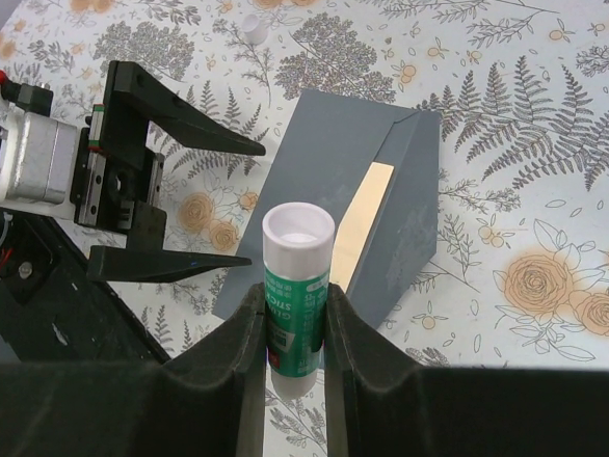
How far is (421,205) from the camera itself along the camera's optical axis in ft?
0.987

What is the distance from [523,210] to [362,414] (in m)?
0.273

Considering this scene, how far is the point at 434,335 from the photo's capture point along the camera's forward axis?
0.290 meters

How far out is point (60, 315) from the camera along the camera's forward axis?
42.2 cm

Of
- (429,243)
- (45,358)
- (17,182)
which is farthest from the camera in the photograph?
(45,358)

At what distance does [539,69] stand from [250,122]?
0.796 feet

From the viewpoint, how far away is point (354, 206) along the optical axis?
33.1 cm

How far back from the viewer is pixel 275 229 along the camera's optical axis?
0.110 m

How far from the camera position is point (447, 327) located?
0.289 meters

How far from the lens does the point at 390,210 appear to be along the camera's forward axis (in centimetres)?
31.8

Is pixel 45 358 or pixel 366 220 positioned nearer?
pixel 366 220

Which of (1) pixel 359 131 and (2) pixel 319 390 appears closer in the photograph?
(2) pixel 319 390

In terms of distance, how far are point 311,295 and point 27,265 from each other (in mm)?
450

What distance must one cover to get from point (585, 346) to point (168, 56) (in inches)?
18.21

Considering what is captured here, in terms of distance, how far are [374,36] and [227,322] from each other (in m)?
0.333

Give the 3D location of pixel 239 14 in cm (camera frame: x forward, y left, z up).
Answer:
(42.6, 6.7, 22.2)

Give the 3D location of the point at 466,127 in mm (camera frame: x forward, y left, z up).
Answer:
(317, -125, 78)

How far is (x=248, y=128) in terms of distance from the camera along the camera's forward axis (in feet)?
1.275

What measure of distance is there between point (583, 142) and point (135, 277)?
321 mm

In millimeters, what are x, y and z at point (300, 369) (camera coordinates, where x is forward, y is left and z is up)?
(134, 1, -47)

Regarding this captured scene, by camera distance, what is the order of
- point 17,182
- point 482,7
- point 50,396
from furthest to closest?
1. point 482,7
2. point 17,182
3. point 50,396

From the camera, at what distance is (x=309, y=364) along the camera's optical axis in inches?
5.28

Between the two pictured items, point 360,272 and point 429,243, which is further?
point 360,272
